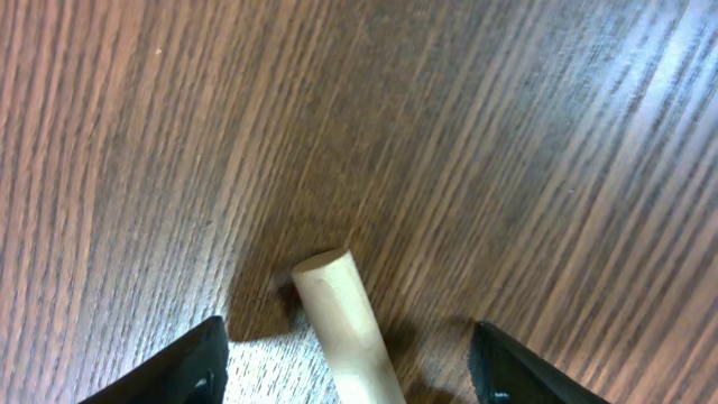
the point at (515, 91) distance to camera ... 9 cm
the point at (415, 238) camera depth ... 9 cm
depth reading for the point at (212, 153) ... 9 cm
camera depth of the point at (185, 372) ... 7 cm
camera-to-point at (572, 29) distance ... 8 cm
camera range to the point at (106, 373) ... 11 cm
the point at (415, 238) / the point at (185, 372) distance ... 6 cm
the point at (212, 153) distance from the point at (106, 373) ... 7 cm
